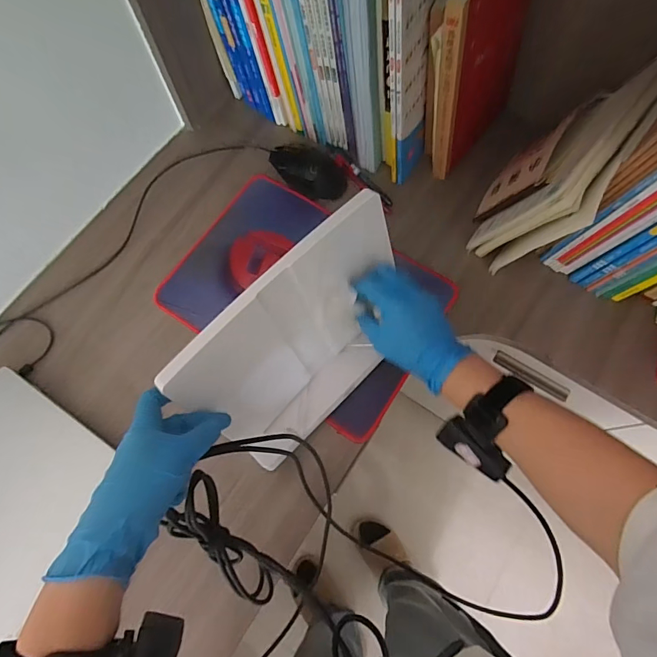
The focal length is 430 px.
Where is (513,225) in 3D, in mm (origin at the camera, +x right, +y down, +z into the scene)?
(222, -124, 514)

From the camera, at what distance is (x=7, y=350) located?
563 millimetres

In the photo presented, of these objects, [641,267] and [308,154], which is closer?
[641,267]

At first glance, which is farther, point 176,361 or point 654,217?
point 654,217

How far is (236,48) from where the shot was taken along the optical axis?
59.4 cm

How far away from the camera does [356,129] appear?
1.918ft

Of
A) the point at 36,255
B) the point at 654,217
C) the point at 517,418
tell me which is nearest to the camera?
the point at 517,418

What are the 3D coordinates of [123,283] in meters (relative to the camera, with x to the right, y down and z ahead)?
(-0.282, -0.062, 0.589)

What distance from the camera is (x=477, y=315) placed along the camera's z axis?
57.1 cm

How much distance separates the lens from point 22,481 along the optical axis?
0.50m

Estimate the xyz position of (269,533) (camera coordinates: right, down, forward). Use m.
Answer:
(-0.067, 0.236, 0.492)

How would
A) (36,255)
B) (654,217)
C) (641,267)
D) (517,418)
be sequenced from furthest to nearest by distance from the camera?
(36,255) → (641,267) → (654,217) → (517,418)

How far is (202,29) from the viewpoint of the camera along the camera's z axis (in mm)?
597

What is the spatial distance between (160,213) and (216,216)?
3.18 inches

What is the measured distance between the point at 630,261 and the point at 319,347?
36.7 centimetres

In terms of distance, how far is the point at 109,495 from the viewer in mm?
293

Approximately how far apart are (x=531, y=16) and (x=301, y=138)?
34.3 centimetres

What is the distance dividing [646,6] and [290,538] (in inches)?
28.74

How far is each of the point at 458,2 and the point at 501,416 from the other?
0.40 m

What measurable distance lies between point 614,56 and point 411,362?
0.47 m

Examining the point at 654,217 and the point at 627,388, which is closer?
the point at 654,217

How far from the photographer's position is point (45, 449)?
51.5cm

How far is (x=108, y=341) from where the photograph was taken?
1.828ft
